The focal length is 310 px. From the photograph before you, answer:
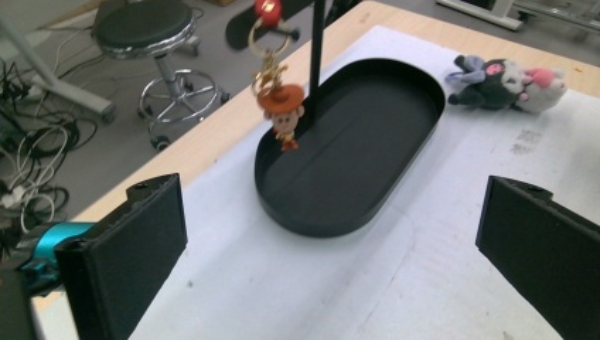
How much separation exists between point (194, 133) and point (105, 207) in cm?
14.6

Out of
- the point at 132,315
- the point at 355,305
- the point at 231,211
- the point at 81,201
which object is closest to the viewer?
the point at 132,315

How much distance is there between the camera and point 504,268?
0.09 meters

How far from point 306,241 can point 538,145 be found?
0.32 metres

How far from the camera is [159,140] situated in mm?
1218

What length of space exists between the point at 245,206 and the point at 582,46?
84.31 inches

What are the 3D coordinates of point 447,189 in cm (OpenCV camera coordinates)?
(16.7, 2.1, 34.6)

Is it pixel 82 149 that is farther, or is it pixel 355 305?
pixel 82 149

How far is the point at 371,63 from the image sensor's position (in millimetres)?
453

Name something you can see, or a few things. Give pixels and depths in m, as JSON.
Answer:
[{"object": "black oval tray", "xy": [418, 81], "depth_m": 0.438}, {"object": "plush toy", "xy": [505, 84], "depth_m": 0.382}]

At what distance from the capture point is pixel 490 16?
177.3cm

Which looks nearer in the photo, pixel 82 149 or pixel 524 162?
pixel 524 162

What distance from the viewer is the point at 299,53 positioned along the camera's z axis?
0.55m

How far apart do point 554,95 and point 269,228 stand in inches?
15.10

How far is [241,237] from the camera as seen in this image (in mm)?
319

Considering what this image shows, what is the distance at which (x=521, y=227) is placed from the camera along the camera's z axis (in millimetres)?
79

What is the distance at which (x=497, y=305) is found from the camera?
0.27 m

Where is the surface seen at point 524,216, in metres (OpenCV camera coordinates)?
(0.058, 0.012, 0.078)
